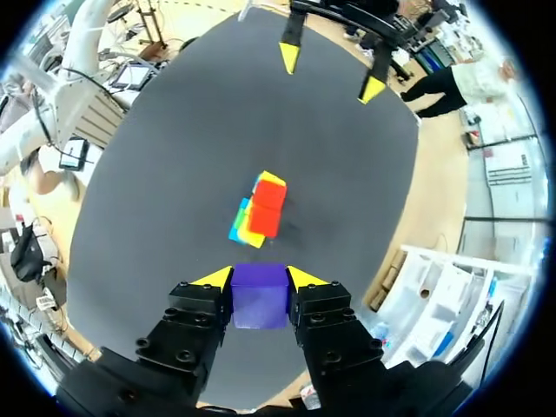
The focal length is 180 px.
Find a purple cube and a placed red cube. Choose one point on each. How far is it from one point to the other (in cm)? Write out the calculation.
Purple cube: pixel (259, 284), depth ≈ 7.7 cm
Placed red cube: pixel (269, 195), depth ≈ 20.3 cm
Difference in the image plane ≈ 4.5 cm
Depth difference = 20.3 - 7.7 = 12.6 cm
Straight-line distance = √(difference in the image plane² + depth difference²) = √(4.5² + 12.6²) = 13.4 cm
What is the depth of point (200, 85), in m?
0.300
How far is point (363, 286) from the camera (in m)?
0.359
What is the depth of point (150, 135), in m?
0.283
